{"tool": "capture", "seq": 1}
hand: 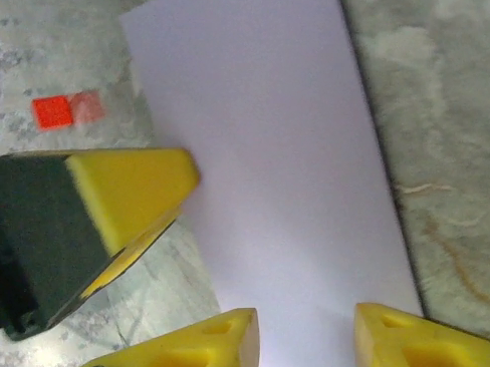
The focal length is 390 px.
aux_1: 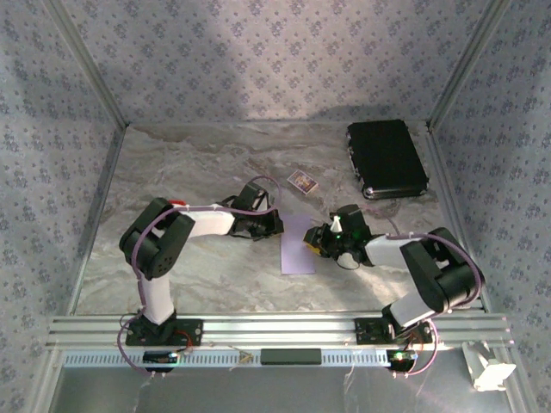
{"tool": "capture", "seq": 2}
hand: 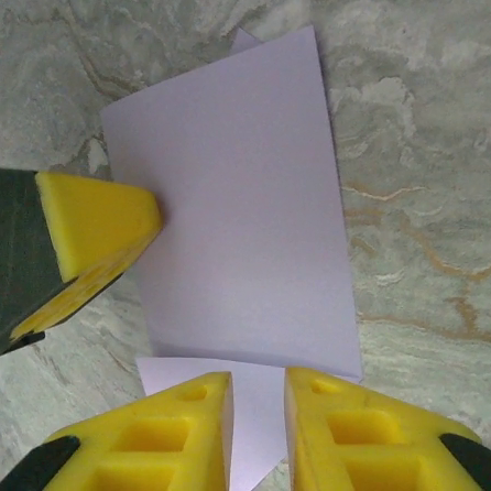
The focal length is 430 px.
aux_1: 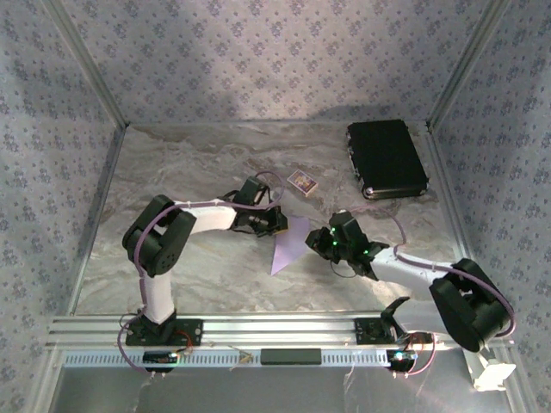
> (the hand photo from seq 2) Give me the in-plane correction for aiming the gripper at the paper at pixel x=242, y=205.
0.5 cm to the left, 1.4 cm up
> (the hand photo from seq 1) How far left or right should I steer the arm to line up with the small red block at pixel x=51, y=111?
25.3 cm to the left
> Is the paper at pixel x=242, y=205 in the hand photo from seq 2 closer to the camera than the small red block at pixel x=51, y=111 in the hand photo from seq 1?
Yes
